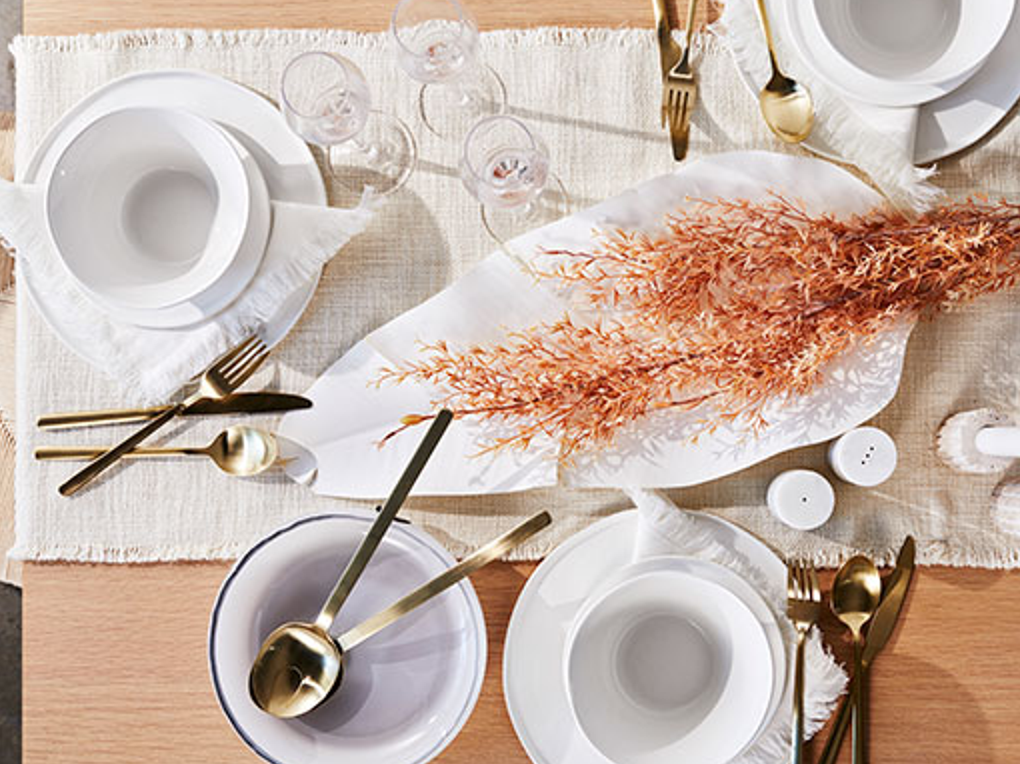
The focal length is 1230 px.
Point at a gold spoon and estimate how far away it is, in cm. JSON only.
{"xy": [313, 643], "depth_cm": 101.4}
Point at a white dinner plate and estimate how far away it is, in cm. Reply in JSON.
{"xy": [547, 651], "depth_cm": 106.3}
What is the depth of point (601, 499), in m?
1.073
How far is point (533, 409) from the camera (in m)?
1.014
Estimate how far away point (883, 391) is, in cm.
104.5
